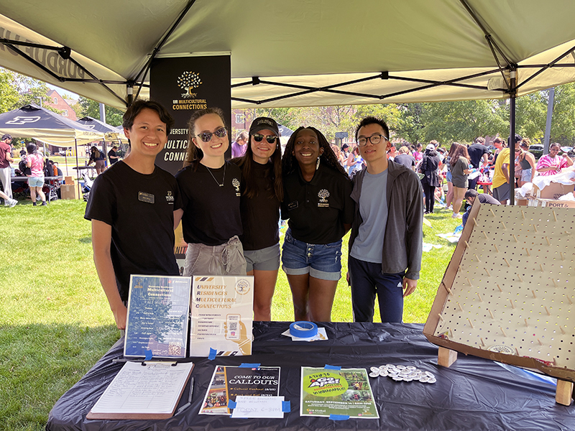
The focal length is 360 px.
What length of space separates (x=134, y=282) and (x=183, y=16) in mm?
1928

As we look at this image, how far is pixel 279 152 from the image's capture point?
7.92 ft

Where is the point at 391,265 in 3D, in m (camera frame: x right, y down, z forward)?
(0.64, 0.31, 2.21)

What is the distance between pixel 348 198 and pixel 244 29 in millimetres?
1466

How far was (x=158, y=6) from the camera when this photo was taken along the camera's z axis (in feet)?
7.25

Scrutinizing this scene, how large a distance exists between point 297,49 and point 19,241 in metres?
6.60

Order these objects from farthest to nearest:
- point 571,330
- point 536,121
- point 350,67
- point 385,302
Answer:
point 536,121 → point 350,67 → point 385,302 → point 571,330

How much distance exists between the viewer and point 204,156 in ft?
6.85

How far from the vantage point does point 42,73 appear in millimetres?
2494

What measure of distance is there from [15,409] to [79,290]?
2278mm

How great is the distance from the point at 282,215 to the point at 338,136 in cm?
1287

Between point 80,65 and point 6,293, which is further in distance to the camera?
point 6,293

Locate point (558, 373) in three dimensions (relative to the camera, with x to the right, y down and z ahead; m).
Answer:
(0.89, 0.52, 1.17)

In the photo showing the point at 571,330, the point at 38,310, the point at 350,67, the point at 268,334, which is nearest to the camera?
the point at 571,330

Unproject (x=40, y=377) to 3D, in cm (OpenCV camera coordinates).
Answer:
(-194, 127, 280)

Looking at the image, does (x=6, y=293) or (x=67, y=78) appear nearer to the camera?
(x=67, y=78)

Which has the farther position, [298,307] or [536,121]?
[536,121]

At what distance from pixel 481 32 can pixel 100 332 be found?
13.9 ft

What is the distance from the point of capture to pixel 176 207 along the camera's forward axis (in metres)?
1.92

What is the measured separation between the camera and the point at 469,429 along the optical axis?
3.53 feet

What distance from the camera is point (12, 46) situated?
2.15 metres

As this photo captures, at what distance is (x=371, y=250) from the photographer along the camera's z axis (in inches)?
90.4

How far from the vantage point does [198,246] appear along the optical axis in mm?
2066
